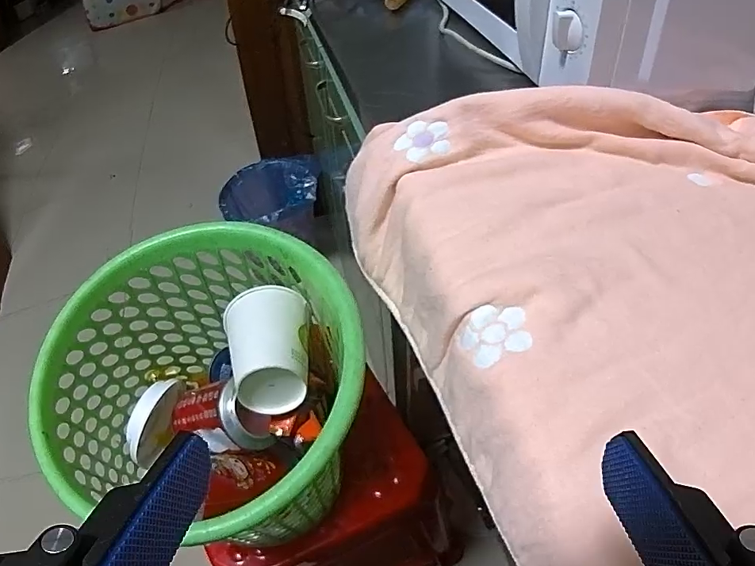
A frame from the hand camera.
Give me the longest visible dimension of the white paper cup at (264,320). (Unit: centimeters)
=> Roughly 10.0 centimeters.
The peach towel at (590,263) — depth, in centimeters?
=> Estimated at 31.6 centimeters.
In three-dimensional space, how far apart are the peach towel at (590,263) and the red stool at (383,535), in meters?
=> Straight line: 0.402 meters.
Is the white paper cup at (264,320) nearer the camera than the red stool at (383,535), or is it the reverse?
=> The nearer one is the white paper cup.
